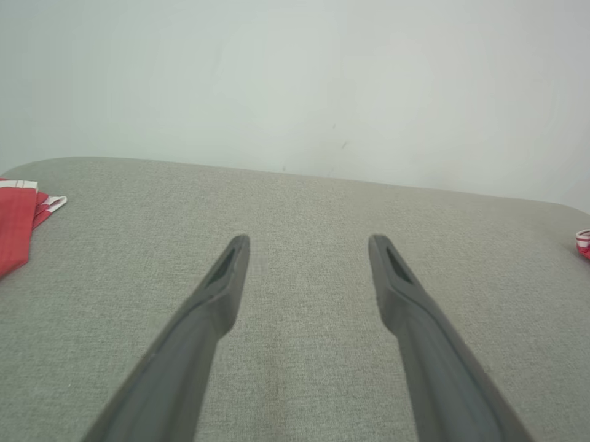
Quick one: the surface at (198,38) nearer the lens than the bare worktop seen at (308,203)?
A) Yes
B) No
B)
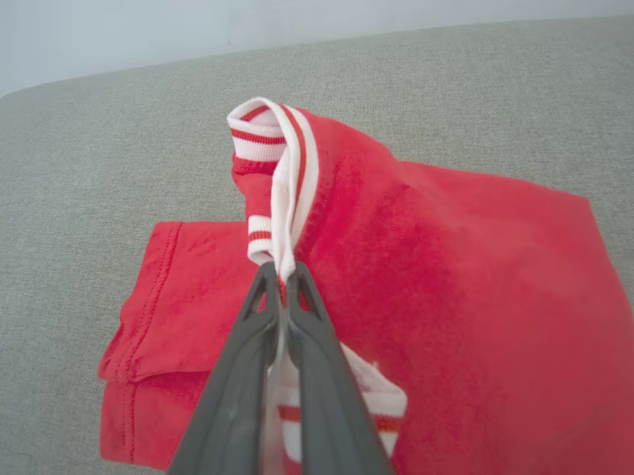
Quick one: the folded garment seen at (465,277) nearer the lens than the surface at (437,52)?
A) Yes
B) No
A)
